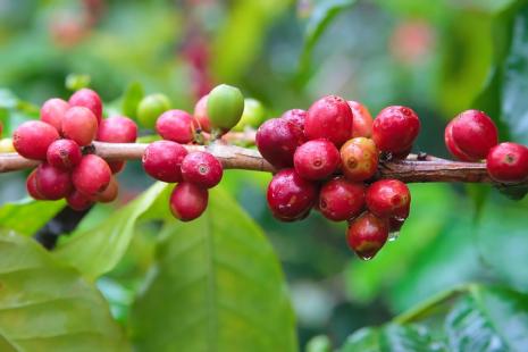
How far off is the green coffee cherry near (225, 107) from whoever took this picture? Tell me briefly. It's about 36.2 centimetres away.
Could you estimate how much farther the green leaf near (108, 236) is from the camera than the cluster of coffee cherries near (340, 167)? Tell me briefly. That's about 7.7 centimetres.
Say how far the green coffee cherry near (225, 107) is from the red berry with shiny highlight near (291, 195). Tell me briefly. Close to 4.1 centimetres.
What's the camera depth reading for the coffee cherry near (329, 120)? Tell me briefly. Estimated at 34.1 centimetres.
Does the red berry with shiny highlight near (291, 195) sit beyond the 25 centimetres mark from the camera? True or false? True
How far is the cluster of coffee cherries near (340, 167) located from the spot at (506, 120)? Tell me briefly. Around 14.4 centimetres, point to point.
